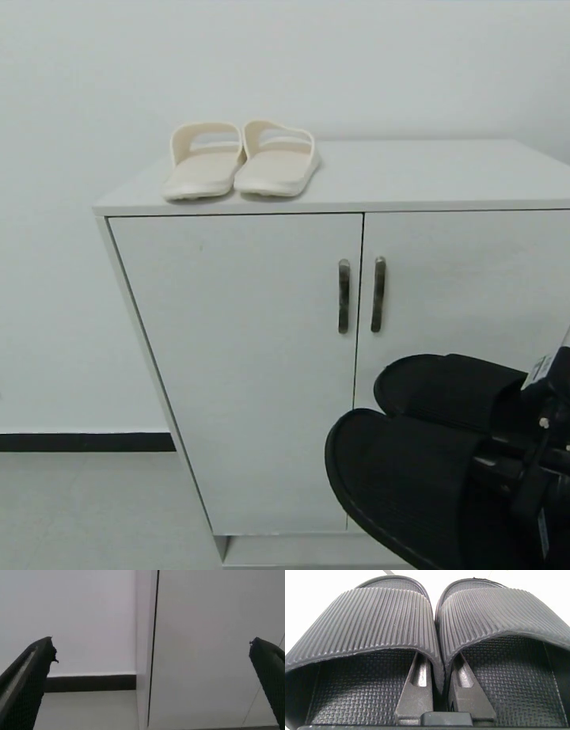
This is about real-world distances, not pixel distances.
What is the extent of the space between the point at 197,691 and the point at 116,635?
10.77 inches

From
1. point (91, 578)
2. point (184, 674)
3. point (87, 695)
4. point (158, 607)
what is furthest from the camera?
point (87, 695)

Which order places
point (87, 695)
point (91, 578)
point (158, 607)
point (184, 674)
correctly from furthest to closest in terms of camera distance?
point (87, 695), point (91, 578), point (184, 674), point (158, 607)

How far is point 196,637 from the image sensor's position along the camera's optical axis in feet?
1.385

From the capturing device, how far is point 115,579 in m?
0.596

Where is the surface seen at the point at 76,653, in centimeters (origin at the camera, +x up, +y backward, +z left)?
(-1.0, -70.7, 18.0)

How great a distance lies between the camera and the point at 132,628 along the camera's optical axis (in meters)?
0.677

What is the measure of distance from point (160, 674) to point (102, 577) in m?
0.270

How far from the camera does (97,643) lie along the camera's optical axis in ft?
2.277

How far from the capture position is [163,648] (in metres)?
0.428

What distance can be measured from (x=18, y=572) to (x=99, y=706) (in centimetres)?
40.8

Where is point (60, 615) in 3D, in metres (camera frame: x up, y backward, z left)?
(0.083, -0.635, 0.201)

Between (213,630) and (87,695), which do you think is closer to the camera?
(213,630)

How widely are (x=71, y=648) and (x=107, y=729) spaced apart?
0.785 feet

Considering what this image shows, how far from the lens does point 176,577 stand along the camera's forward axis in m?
0.354

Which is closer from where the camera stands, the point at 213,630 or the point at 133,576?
the point at 213,630

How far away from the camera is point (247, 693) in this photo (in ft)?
1.742

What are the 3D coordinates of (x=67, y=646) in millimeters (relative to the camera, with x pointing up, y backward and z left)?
(10, -690, 199)

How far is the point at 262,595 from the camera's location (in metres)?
0.388

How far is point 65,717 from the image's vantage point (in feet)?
2.356

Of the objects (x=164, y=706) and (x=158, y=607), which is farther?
(x=164, y=706)

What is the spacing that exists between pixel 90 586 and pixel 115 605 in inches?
2.99

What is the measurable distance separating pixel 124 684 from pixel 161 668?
0.344 meters
